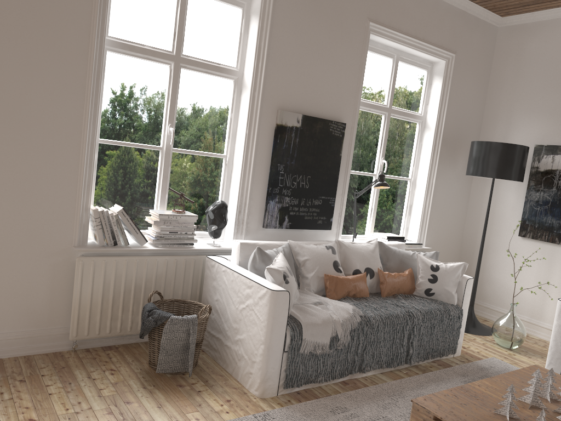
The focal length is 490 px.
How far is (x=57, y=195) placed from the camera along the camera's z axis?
9.50 feet

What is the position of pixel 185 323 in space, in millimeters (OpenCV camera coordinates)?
(-556, 662, 2842)

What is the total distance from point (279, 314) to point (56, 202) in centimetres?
149

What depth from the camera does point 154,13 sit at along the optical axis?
3.26 metres

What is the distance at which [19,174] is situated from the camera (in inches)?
109

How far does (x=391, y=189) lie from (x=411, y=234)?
1.78 ft

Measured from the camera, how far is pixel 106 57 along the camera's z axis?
3130mm

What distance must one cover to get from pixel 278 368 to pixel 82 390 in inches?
42.1

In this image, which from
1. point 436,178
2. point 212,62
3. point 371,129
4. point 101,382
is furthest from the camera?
point 436,178

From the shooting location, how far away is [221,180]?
3.75m

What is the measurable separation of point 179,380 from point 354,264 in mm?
1533

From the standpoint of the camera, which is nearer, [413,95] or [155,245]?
[155,245]

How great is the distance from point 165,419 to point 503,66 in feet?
15.3

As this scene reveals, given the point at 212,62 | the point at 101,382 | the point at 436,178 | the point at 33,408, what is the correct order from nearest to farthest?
the point at 33,408 < the point at 101,382 < the point at 212,62 < the point at 436,178

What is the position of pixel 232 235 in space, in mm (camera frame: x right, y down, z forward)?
(-364, 194, 3692)

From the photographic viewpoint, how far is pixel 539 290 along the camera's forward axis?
4.65 meters

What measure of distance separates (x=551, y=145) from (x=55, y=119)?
4.25 meters

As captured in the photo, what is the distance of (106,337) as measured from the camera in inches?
126

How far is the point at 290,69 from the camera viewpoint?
3703 mm

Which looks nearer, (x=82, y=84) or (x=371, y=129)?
(x=82, y=84)

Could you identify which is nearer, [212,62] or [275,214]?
[212,62]

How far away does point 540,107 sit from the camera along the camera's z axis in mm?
4719

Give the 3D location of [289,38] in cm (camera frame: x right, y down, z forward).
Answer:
(7, -129, 365)
